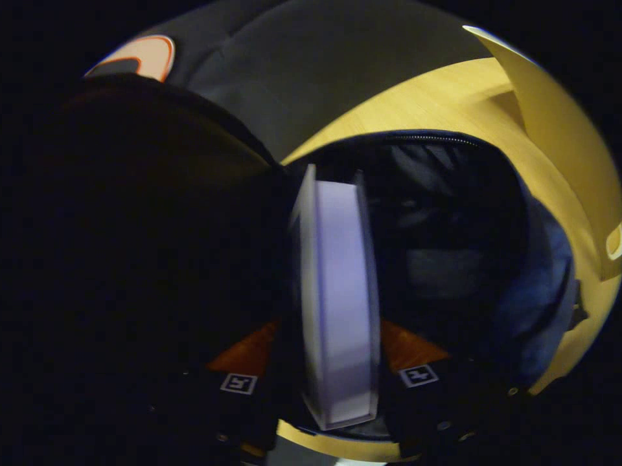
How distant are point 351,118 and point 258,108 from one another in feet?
0.64

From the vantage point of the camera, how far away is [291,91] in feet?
1.01

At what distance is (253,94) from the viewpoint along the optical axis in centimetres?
30.0

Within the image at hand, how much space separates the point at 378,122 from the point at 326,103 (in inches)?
4.70

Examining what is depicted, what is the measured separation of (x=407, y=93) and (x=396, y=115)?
0.08m

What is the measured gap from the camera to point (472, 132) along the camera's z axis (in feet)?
0.63

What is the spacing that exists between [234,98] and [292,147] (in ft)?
0.71

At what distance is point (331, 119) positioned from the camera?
40.7cm

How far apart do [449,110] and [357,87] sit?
0.634 feet

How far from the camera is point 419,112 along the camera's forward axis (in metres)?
0.27

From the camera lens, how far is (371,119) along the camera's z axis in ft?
1.12

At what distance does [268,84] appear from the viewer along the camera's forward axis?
0.28m

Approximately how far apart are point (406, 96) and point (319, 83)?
0.17m

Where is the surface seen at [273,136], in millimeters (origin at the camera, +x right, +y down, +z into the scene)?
(-89, -256, 435)

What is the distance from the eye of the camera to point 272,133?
42.0 cm

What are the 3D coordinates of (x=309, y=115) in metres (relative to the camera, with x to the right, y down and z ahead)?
(-0.004, -0.288, 0.383)

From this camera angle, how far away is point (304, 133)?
0.44 meters

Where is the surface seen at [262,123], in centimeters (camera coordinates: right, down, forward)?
(-10.6, -26.9, 38.2)
